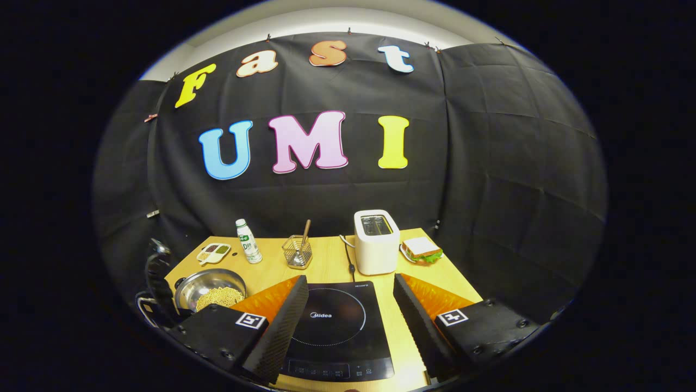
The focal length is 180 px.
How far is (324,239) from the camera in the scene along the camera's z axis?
80.1 cm

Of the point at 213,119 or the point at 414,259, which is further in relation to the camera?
the point at 213,119

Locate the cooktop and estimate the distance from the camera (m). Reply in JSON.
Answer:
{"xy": [334, 326], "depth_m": 0.287}

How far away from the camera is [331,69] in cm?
69.1

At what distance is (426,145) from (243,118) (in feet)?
3.346

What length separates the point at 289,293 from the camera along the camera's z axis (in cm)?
10.6

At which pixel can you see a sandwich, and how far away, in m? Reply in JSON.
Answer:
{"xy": [422, 248], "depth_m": 0.564}

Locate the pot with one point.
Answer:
(212, 291)

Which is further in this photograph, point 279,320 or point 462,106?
point 462,106

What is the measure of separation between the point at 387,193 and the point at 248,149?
790 millimetres

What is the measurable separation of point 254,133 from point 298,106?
0.269 meters

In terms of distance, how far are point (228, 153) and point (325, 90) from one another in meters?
0.626

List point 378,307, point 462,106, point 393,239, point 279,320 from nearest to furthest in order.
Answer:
1. point 279,320
2. point 378,307
3. point 393,239
4. point 462,106

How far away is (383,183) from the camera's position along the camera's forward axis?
92.3 cm

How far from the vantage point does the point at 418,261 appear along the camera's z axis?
532 millimetres

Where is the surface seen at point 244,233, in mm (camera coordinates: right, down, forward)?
(-389, 142, 562)

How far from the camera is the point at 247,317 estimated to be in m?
0.061

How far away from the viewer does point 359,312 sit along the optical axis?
1.083ft

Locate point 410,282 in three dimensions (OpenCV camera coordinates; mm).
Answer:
(48, 73, 116)

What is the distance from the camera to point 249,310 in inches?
2.92
